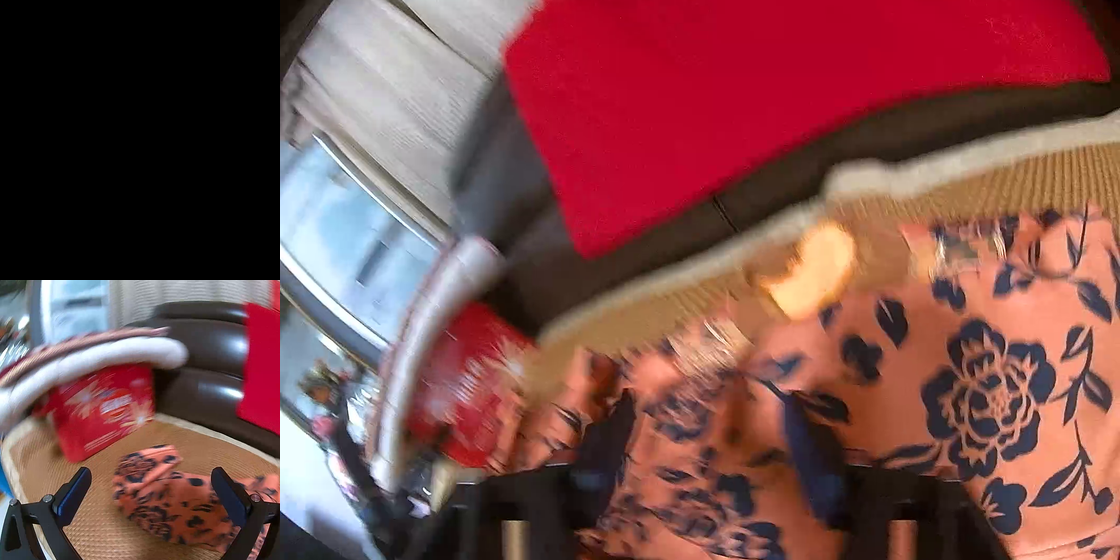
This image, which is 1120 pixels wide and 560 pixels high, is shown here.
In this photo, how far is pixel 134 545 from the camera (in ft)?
0.518

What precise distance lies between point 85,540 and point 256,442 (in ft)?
1.612

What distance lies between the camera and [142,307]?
71.2 cm

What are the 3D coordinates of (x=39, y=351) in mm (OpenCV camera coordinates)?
(-162, -109, 164)

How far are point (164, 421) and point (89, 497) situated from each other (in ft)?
1.057

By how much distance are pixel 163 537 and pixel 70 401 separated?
29.9 centimetres

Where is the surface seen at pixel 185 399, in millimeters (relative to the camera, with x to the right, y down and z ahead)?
(148, -69, 443)

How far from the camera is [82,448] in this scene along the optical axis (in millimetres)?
312

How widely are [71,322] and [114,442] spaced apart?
0.828 meters

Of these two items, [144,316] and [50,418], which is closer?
[50,418]

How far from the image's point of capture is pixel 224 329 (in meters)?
0.375

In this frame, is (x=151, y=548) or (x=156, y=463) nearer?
(x=151, y=548)

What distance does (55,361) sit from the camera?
0.606 ft

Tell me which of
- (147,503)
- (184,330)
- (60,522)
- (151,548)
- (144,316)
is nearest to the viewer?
(60,522)

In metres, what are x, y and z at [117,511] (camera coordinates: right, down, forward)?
(-0.044, 0.163, 0.216)

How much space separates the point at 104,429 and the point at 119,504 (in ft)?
0.599

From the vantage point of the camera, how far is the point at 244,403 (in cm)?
33.3

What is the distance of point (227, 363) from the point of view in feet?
1.251

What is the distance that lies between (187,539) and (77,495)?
189 mm

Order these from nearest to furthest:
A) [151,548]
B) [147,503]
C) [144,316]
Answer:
1. [151,548]
2. [147,503]
3. [144,316]

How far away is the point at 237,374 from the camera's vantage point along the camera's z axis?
0.364 meters

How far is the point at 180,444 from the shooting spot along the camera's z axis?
35.2cm

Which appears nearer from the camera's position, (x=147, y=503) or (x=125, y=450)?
(x=147, y=503)
